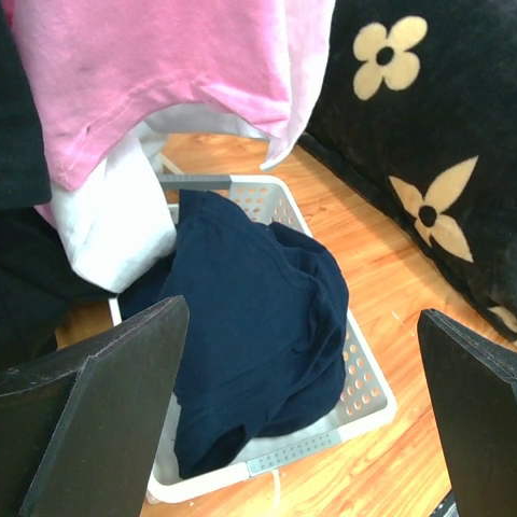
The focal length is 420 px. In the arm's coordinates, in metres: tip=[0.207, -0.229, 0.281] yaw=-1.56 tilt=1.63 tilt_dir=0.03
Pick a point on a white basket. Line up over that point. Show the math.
White basket: pixel (265, 458)
Spot straight below the gripper: (202, 470)
Gap right in the picture ≈ 0.042 m
Gap up in the picture ≈ 0.013 m
Picture right, in the arm's axes = (cos(yaw), sin(yaw)) = (cos(-1.56), sin(-1.56)) = (0.011, -1.000)
Picture up, in the arm's axes = (-sin(yaw), cos(yaw)) = (1.000, 0.011)
Move = gap right * picture right + gap up * picture up = 0.042 * (0.011, -1.000) + 0.013 * (1.000, 0.011) = (0.013, -0.042) m
Goal = tip + move = (0.207, -0.229) + (0.013, -0.042) = (0.220, -0.271) m
Distance to move = sqrt(0.013^2 + (-0.042)^2) = 0.044 m
Lined up before moving (within 0.02 m)? 0.044 >= 0.02, so no
